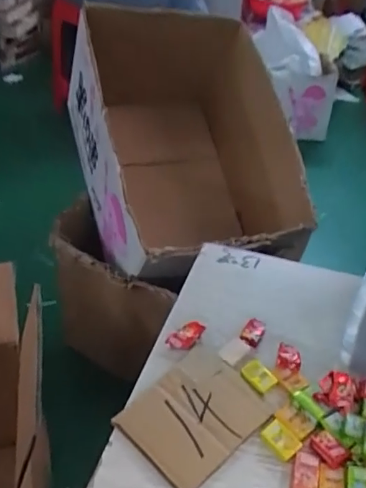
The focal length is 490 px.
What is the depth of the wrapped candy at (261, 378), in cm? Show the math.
Edges: (245, 363), (271, 388)
Real size ≈ 2.8 cm
Apparent size = √((271 − 245)² + (388 − 363)²) = 36 px
Depth = focal length × real size ÷ apparent size = 490 × 2.8 ÷ 36 = 38.1 cm
